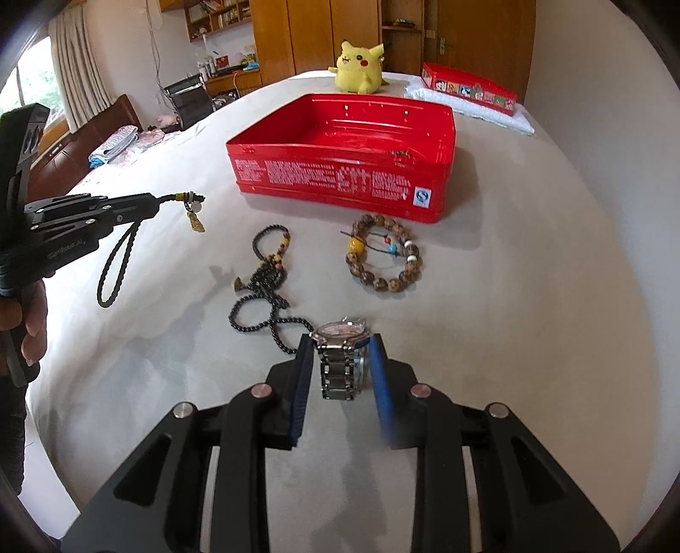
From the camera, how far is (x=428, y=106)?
0.322m

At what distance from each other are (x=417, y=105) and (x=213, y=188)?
32.8 centimetres

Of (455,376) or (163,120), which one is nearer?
(455,376)

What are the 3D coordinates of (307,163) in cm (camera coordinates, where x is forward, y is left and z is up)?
(23.4, 3.3, 11.2)

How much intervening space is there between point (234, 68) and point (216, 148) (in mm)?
2701

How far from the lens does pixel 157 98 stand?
5.703 ft

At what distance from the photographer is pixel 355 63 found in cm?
47.7

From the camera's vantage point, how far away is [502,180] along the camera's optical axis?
0.295 m

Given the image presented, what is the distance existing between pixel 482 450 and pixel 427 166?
0.668 ft

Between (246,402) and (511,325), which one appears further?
(511,325)

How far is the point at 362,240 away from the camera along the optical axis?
224mm

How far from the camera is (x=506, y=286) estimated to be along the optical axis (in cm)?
19.4

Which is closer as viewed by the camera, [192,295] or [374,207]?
[192,295]

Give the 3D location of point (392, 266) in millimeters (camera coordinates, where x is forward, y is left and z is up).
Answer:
(213, -43, 10)

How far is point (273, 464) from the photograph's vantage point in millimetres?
126

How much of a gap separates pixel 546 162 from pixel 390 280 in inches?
18.07

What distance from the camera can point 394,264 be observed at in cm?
21.3
